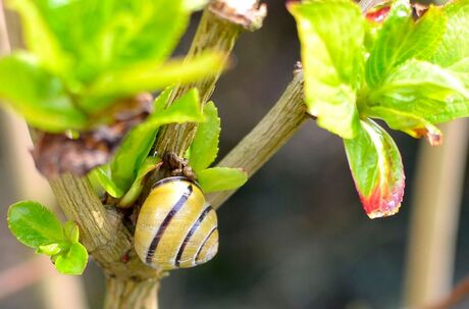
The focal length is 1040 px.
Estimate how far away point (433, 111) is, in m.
0.233
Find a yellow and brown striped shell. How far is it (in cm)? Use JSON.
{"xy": [175, 226], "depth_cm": 23.9}
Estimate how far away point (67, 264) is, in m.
0.233
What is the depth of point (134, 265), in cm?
25.9
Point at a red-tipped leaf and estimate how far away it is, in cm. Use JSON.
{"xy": [376, 169], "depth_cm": 23.3}
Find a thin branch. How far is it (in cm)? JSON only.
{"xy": [266, 136], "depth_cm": 25.2}
